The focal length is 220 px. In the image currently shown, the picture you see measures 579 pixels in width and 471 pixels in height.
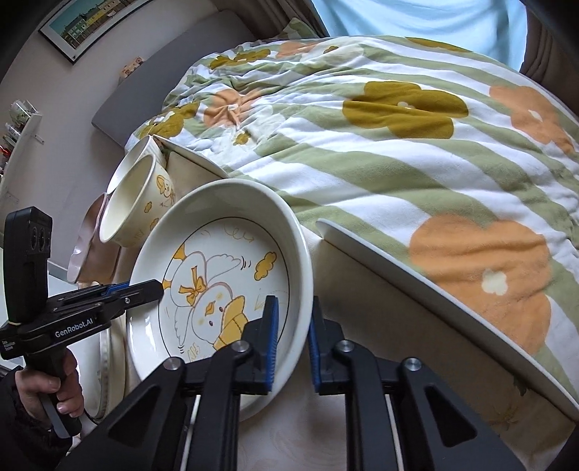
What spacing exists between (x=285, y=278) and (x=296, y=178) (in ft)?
0.940

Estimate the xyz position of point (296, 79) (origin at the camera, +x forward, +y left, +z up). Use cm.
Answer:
(57.6, -2.1, 55.0)

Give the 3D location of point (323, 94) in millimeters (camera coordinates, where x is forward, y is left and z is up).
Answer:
(479, -89, 403)

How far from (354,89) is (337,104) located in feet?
0.239

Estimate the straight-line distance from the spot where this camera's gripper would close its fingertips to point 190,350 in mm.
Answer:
85

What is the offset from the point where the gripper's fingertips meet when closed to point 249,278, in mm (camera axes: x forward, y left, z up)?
(13, 27, 16)

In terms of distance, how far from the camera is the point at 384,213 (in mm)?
301

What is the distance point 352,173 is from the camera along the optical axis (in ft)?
1.099

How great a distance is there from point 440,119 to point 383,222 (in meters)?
0.277

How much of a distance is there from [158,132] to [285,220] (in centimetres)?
86.0

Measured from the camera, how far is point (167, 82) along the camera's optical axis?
2.502 ft

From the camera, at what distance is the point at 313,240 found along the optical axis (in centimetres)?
13.0

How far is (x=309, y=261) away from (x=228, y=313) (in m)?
0.073

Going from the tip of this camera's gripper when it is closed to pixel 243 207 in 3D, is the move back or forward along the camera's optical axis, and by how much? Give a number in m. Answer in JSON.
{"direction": "forward", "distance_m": 0.026}

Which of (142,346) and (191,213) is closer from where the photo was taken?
(142,346)

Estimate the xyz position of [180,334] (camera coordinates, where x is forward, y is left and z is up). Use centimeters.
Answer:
(14.7, 8.5, -6.8)

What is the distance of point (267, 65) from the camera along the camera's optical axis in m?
0.630

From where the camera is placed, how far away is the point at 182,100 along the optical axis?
730 mm

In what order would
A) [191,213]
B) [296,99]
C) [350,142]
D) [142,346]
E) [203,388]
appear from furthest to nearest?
[296,99]
[350,142]
[191,213]
[142,346]
[203,388]

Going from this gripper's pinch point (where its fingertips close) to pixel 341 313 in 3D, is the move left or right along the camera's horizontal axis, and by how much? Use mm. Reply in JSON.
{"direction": "right", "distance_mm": 26}

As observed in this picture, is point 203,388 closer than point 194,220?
Yes

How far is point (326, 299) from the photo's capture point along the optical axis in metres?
0.117

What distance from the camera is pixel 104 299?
0.110 metres

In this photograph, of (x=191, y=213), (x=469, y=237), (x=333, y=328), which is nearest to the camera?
(x=333, y=328)

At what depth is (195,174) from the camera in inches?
8.47

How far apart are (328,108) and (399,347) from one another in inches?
20.36

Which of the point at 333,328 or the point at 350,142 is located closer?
the point at 333,328
